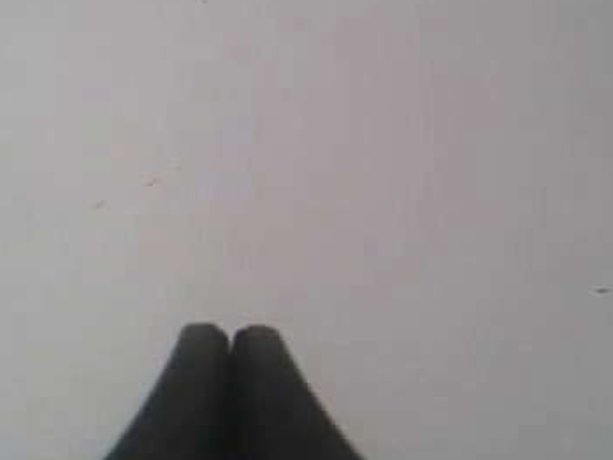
The real-world distance between the spot at pixel column 573, row 334 and the spot at pixel column 369, row 148 is approximately 109 mm.
Measured from the camera, the spot at pixel column 229, row 130 is 369 mm away.
The camera sees the spot at pixel column 573, row 334 at a depth of 357 mm.
Seen from the camera, the spot at pixel column 271, row 278 lies at a depth of 356 mm.
The spot at pixel column 568, row 311 lies at roughly 359 mm from the camera.
The distance between the lens and the spot at pixel column 508, row 215 is 366 mm.
The straight-line distance between the spot at pixel column 229, row 130 and the spot at pixel column 568, row 311 is 155 mm.
